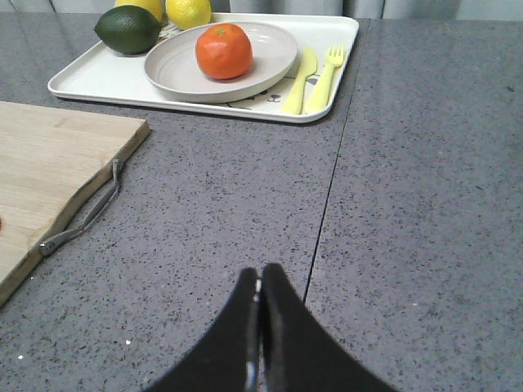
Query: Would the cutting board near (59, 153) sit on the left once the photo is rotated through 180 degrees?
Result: no
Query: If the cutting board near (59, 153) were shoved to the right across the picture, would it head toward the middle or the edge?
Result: the middle
